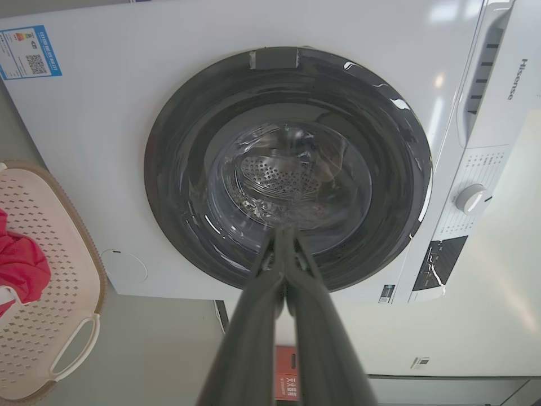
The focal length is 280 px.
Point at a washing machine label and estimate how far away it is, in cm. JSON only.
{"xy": [18, 47], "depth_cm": 40.2}
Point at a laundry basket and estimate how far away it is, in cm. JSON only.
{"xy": [8, 376], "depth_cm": 37.0}
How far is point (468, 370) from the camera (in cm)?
90.0
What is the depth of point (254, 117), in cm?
44.7
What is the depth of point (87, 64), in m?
0.411
